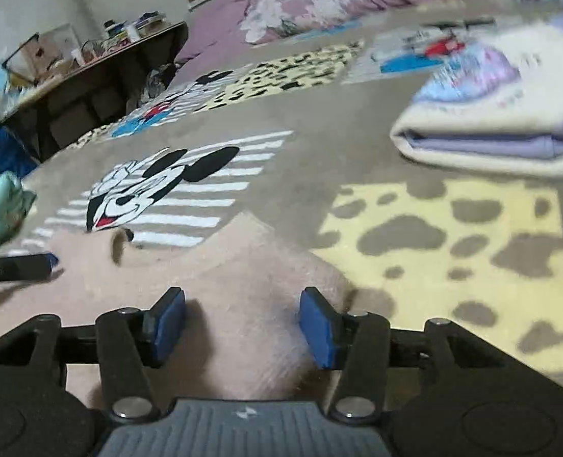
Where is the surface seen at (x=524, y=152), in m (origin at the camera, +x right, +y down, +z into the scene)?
(0.144, -0.042, 0.187)

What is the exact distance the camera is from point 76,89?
171.8 centimetres

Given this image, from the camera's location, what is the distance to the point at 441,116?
0.723 ft

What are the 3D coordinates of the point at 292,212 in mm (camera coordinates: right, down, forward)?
(7, -10, 244)

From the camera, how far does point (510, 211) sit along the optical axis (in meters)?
0.173

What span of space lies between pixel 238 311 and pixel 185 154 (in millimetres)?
311

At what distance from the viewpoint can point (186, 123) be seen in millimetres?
562

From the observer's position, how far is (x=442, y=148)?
0.224 meters

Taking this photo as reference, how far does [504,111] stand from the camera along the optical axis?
197 millimetres

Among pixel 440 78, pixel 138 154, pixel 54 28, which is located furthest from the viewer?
pixel 54 28

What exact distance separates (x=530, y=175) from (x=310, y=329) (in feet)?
0.535

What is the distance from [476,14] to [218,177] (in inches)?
26.13

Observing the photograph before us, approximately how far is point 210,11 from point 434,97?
142.9 cm

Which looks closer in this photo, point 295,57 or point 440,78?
point 440,78

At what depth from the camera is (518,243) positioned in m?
0.155

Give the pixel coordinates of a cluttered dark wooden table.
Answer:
[96, 78]

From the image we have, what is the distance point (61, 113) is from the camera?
1720 millimetres

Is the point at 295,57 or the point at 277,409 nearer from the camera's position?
the point at 277,409
